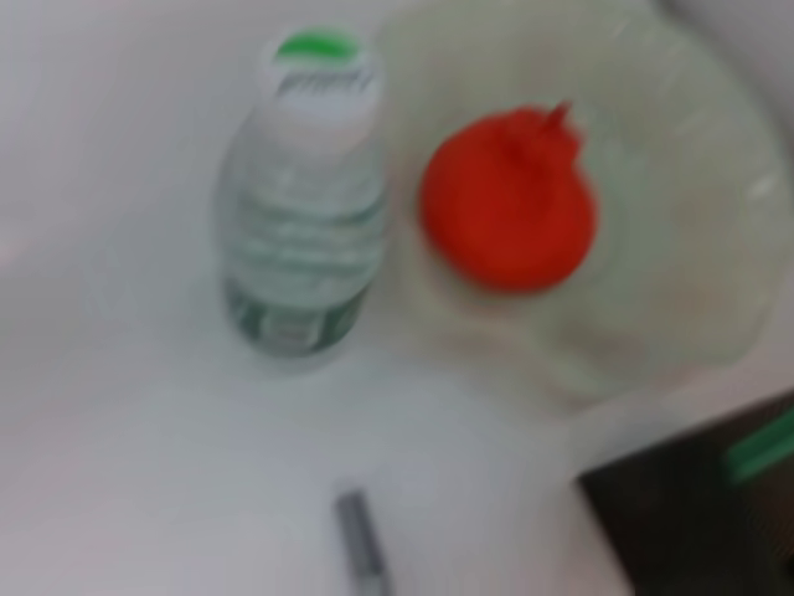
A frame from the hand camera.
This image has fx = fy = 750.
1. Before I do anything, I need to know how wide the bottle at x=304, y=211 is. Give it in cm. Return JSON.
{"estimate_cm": 6}
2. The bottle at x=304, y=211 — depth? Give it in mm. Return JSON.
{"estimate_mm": 222}
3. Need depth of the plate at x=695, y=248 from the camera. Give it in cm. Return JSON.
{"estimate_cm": 38}
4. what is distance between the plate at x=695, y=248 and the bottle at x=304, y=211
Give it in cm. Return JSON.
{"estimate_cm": 24}
